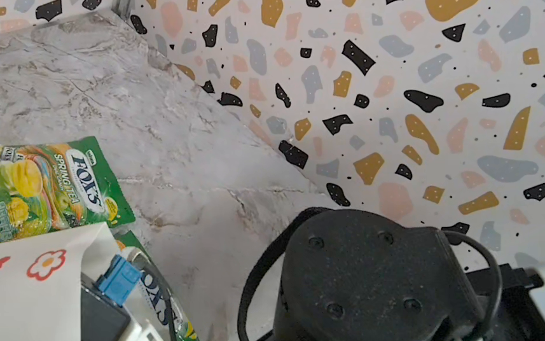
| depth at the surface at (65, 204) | 43.4 cm. |
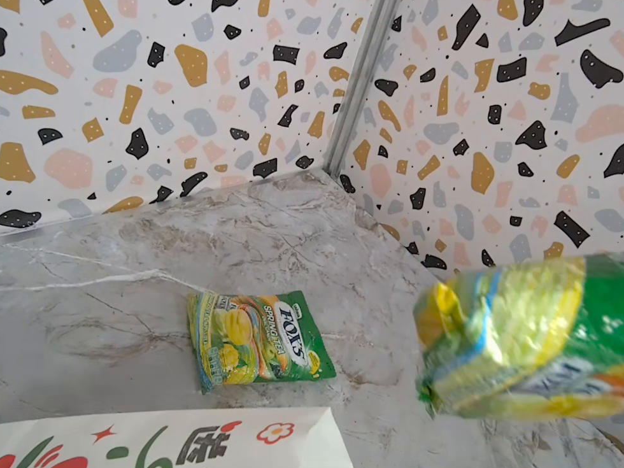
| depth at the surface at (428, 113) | 76.6 cm. |
